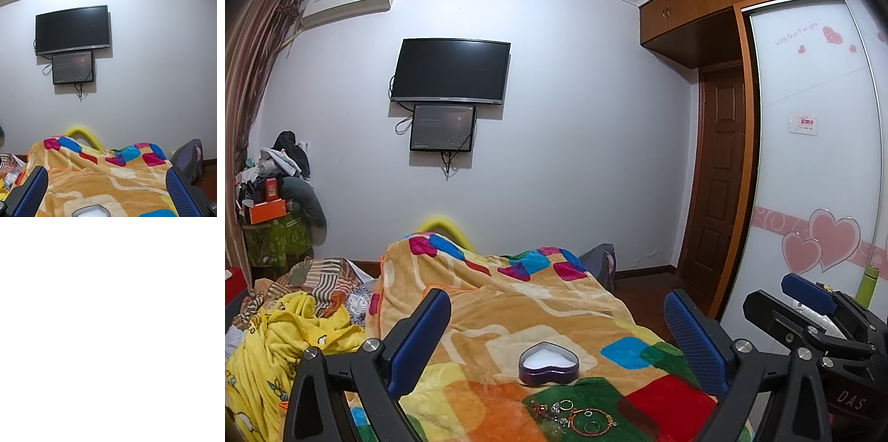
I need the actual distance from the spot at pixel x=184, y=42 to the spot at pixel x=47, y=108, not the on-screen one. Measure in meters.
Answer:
Around 1.51m
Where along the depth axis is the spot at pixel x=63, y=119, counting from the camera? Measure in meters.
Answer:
Around 1.72m
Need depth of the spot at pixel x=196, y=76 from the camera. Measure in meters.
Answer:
Around 1.63m
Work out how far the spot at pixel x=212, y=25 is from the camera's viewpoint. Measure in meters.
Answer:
Around 1.55m
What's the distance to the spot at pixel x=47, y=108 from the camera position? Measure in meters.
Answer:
Around 1.71m
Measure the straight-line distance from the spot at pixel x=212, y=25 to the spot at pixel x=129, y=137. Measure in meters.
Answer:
Around 1.51m
